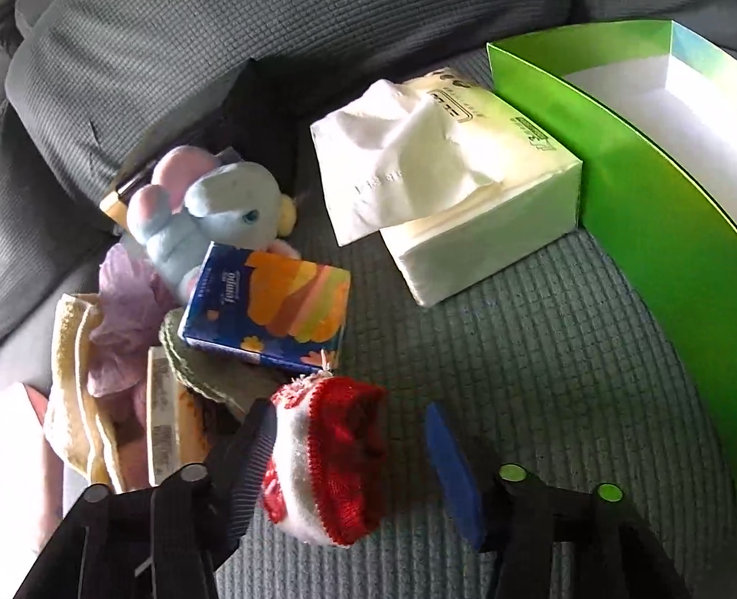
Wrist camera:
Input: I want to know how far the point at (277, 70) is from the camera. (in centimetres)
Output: 27.2
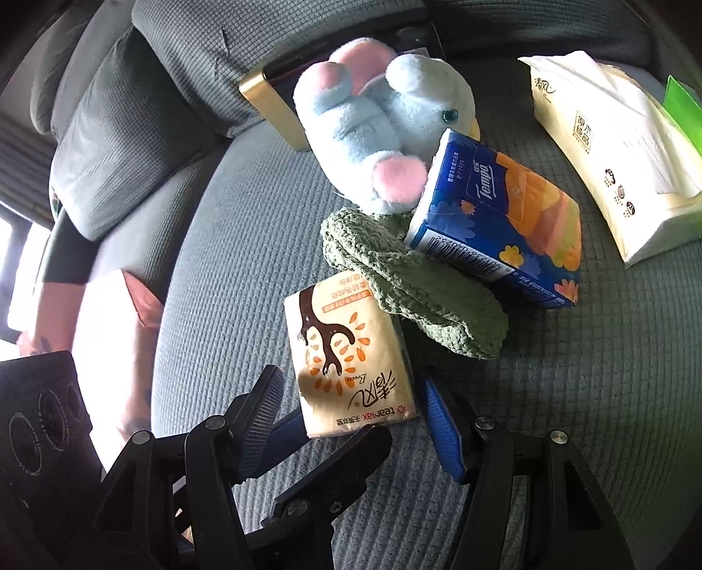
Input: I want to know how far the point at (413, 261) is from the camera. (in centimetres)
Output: 8.9
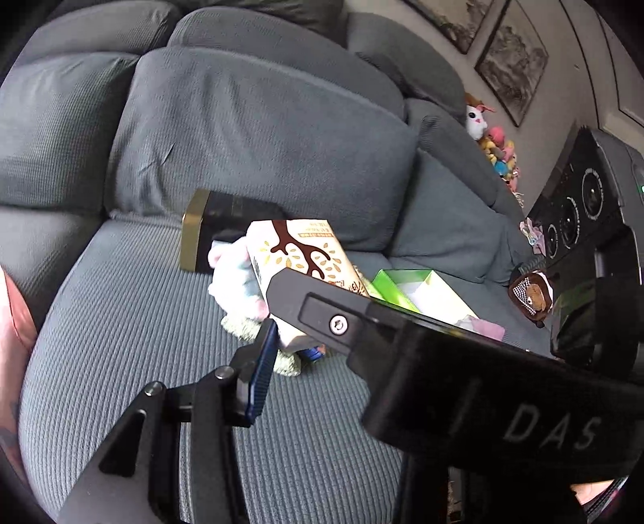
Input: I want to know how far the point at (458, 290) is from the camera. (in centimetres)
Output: 74.7
